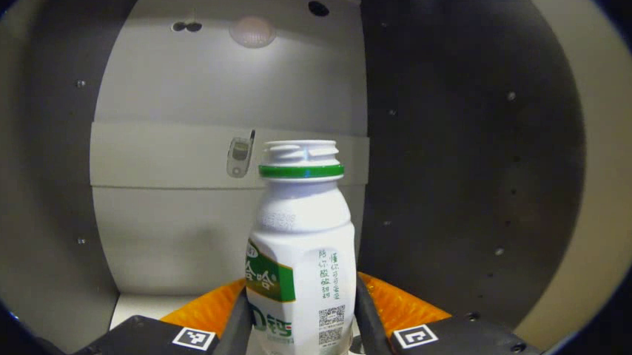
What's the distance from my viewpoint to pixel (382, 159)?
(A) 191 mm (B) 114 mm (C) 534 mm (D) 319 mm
D
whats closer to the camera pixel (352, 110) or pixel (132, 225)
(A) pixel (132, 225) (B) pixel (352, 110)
A
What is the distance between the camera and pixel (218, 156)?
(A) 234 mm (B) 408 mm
A
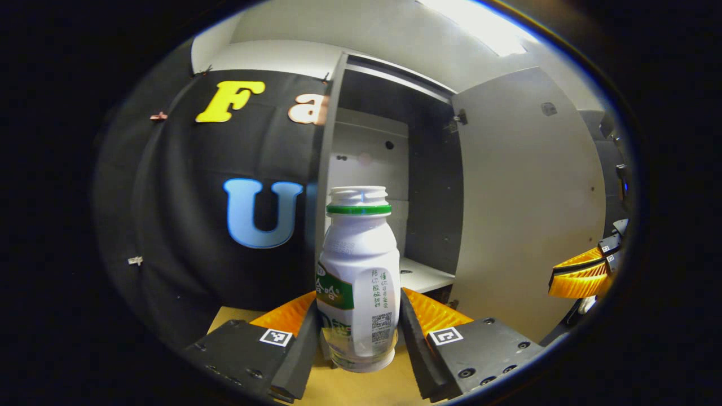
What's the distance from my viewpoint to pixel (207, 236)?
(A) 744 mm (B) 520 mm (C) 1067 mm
B
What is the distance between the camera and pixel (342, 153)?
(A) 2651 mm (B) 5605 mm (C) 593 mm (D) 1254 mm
C
